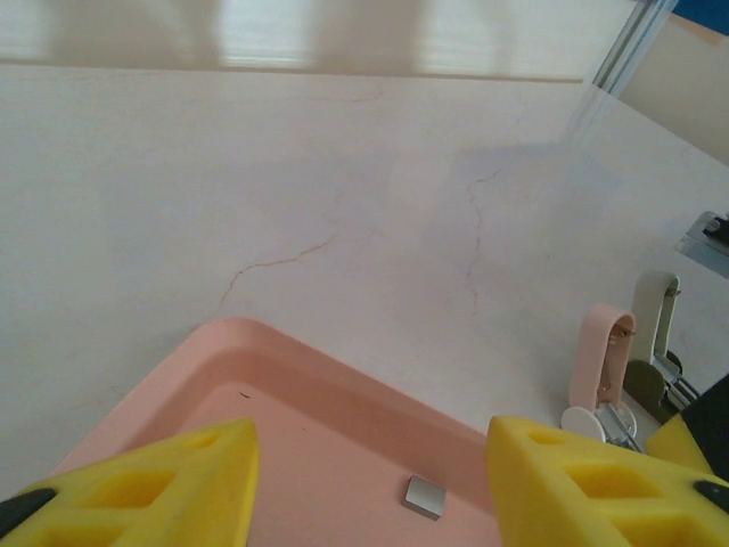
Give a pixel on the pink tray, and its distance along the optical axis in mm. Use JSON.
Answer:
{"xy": [285, 365], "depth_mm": 204}

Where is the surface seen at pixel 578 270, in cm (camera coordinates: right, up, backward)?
(17.2, 0.2, -36.0)

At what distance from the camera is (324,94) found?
1.606ft

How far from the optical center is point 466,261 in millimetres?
335

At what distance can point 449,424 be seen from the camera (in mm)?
185

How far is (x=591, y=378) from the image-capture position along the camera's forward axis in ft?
0.739

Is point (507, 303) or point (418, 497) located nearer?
point (418, 497)

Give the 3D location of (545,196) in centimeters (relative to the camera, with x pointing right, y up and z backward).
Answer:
(17.6, 7.5, -43.8)

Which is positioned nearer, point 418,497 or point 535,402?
point 418,497

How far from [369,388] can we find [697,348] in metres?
0.276

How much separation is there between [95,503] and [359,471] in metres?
0.155

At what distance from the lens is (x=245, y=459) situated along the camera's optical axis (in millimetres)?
86

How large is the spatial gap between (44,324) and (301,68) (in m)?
0.418

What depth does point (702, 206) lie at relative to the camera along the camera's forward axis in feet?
1.658

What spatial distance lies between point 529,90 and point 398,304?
527 mm

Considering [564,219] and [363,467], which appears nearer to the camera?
[363,467]

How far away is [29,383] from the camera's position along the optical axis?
20.0 centimetres

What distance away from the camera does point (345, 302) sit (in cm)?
27.8
